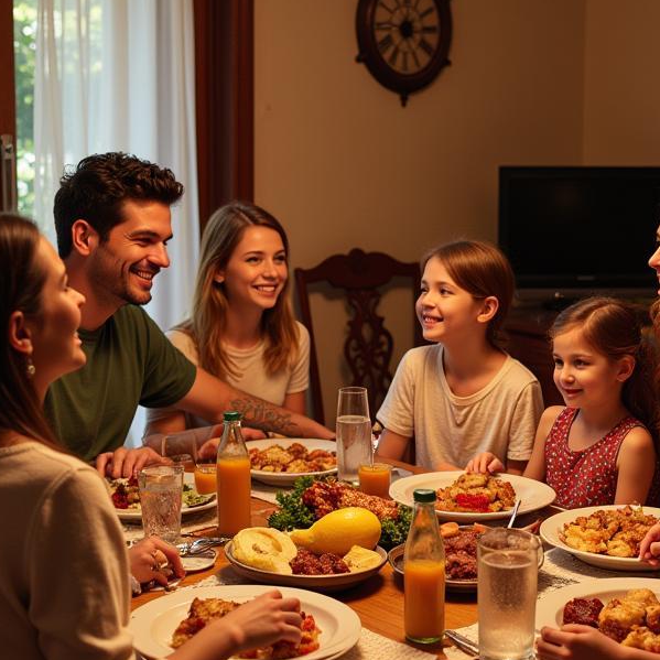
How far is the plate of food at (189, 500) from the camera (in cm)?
228.3
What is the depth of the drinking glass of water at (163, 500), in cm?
207.8
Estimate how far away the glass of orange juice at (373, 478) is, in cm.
230.1
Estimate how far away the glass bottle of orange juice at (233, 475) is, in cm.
216.4
